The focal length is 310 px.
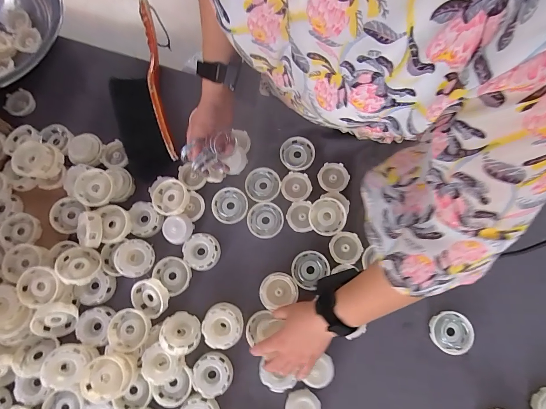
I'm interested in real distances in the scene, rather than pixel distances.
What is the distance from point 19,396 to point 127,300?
21.8 cm

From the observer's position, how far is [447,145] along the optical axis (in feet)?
0.805

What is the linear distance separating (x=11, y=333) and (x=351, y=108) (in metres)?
0.617

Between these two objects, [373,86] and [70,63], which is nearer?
[373,86]

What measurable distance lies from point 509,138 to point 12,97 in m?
0.817

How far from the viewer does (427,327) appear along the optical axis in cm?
51.8

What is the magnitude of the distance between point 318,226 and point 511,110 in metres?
0.377

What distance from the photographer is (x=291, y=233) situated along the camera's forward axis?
55.0 centimetres

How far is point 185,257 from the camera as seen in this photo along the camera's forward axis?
1.775ft

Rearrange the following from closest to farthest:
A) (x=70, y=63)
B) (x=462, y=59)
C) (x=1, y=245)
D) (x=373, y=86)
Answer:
(x=462, y=59), (x=373, y=86), (x=1, y=245), (x=70, y=63)

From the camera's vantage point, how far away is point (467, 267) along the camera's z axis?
29.7 cm

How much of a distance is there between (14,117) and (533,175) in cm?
84.9

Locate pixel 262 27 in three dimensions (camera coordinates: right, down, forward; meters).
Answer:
(-0.009, -0.168, 0.289)

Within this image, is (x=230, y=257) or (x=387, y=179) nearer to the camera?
(x=387, y=179)

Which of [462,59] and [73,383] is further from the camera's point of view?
[73,383]

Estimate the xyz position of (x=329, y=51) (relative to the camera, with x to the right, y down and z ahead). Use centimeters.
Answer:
(4.9, -13.3, 26.4)

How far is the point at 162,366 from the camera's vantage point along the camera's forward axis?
0.503 metres

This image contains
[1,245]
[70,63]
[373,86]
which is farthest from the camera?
[70,63]

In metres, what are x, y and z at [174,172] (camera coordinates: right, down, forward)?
(-0.184, -0.061, 0.583)

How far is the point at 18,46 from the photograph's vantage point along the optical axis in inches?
26.19

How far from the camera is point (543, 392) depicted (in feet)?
1.607

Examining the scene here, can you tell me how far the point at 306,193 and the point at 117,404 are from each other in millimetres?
467

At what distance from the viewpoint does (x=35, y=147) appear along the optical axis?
57.0 cm
